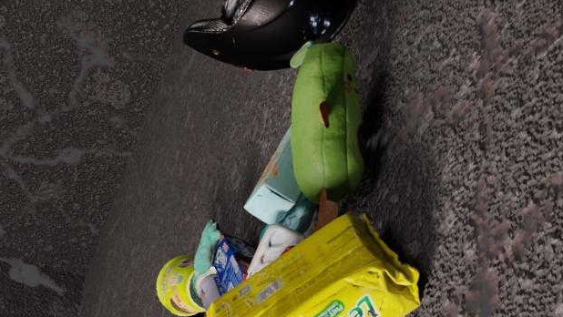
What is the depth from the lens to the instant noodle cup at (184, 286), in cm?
148.7
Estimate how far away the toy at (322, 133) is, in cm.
100.9
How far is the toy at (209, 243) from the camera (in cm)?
138.0
